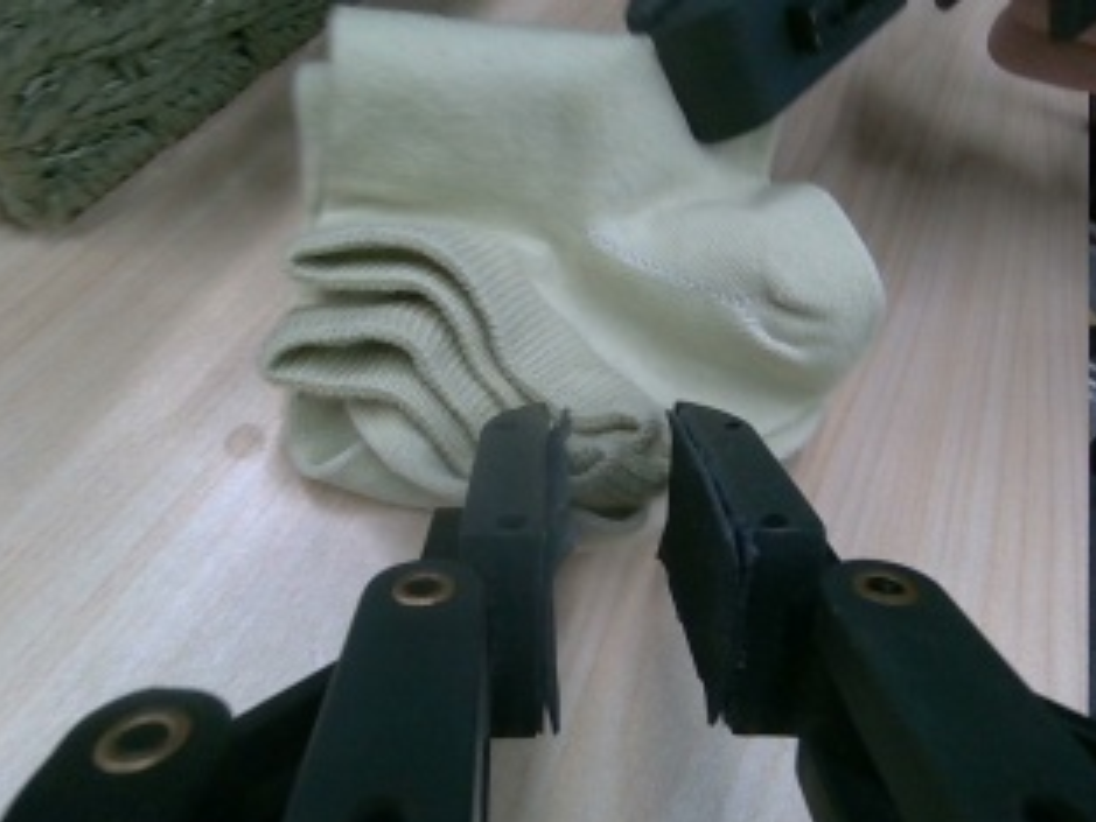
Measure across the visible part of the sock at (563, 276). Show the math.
Real span ≈ 8.0 cm
Endpoints: (297, 247), (882, 311)
Span in pixels = √((882 - 297)² + (311 - 247)²) = 588 px
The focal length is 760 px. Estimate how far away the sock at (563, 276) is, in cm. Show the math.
Distance from the camera = focal length · real span / span in pixels = 760 · 8.0 / 588 = 10.3 cm
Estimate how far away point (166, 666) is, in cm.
10.2
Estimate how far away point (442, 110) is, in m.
0.098
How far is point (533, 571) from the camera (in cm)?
7.0
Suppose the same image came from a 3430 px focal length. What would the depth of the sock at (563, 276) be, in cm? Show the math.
Distance from the camera = focal length · real span / span in pixels = 3430 · 8.0 / 588 = 46.7 cm
